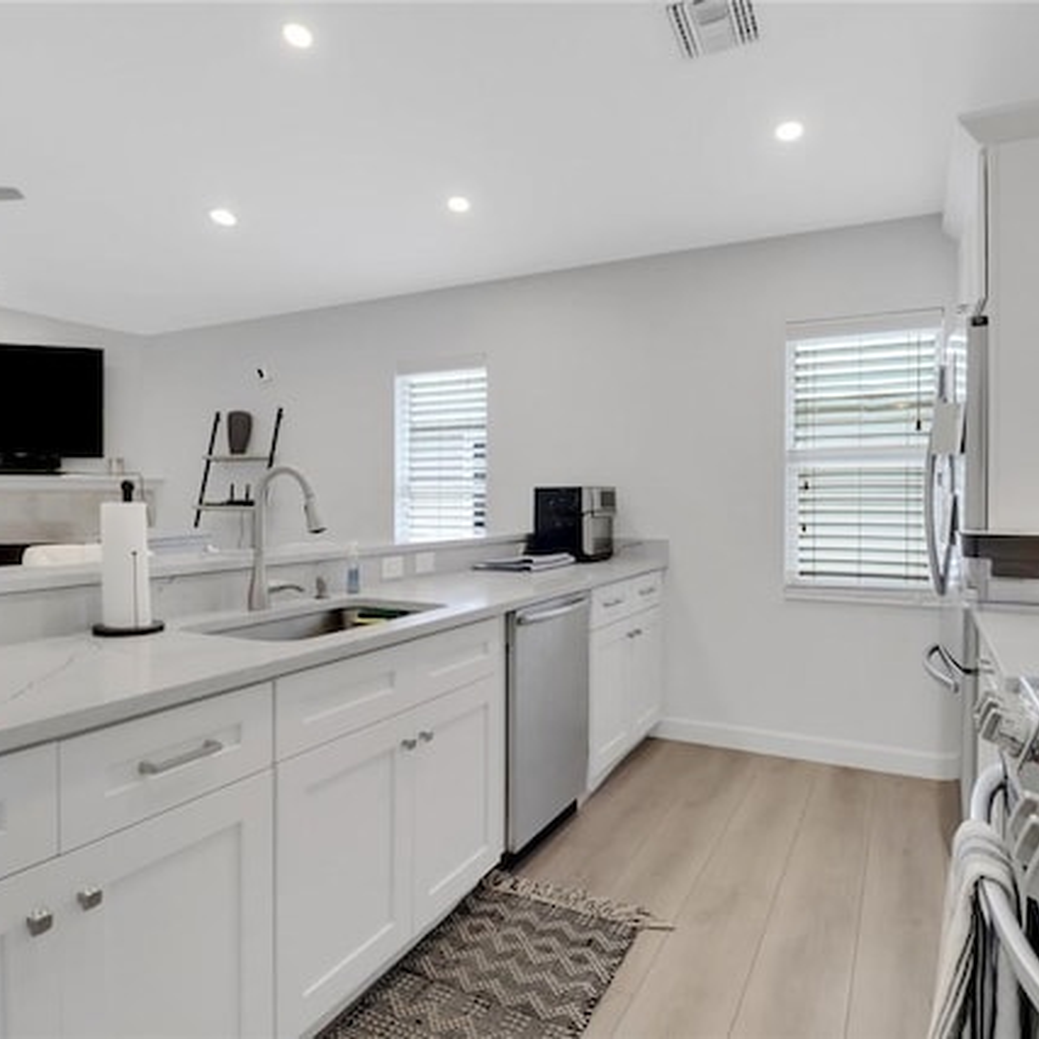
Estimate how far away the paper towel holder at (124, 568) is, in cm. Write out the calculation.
Edges: (128, 501), (127, 636)
True size ≈ 31.8 cm
Apparent size = √((128 - 127)² + (636 - 501)²) = 135 px
Focal length ≈ 710 px
Depth = focal length · true size / apparent size = 710 · 31.8 / 135 = 167.2 cm
